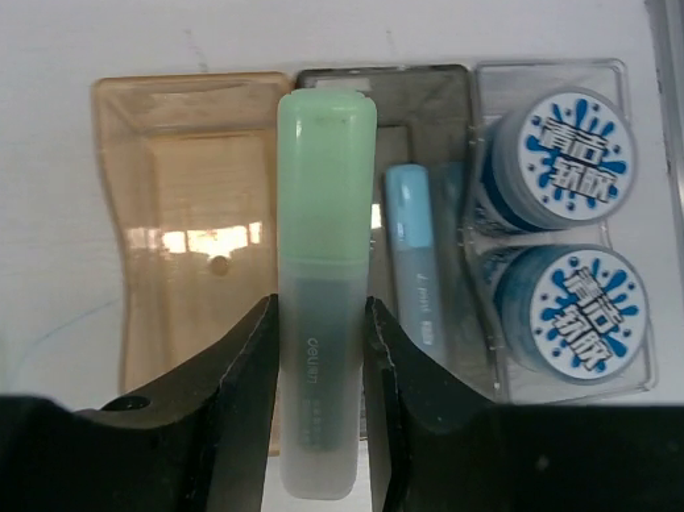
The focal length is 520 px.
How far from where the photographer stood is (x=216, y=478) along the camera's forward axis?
6.8 centimetres

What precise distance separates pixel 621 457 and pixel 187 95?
0.716 feet

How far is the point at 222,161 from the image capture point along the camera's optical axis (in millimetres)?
274

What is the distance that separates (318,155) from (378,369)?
5.7cm

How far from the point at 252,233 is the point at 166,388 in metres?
0.198

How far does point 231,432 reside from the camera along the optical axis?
77 mm

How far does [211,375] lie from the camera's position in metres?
0.090

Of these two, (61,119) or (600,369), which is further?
(61,119)

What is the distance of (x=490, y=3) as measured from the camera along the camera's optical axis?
0.303 metres

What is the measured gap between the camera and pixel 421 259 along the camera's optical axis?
10.73 inches

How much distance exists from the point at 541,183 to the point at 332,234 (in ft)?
0.434

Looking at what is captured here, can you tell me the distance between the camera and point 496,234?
0.933ft

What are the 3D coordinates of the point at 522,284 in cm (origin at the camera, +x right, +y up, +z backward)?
(8.1, -1.3, -23.1)

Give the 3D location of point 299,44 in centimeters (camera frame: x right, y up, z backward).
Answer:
(-2.3, 11.7, -28.3)

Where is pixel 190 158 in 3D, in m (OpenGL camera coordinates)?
(-0.080, 0.051, -0.271)

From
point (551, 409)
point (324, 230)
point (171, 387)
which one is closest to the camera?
point (551, 409)

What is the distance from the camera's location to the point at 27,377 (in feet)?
0.843

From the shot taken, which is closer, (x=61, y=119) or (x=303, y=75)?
(x=303, y=75)

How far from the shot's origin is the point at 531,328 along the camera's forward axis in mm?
224

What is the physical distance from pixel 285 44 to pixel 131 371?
0.193 meters

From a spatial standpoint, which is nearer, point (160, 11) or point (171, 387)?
point (171, 387)

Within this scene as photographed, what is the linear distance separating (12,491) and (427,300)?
25.1 centimetres

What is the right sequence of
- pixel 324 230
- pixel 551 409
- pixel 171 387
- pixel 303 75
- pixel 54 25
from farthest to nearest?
pixel 54 25 → pixel 303 75 → pixel 324 230 → pixel 171 387 → pixel 551 409
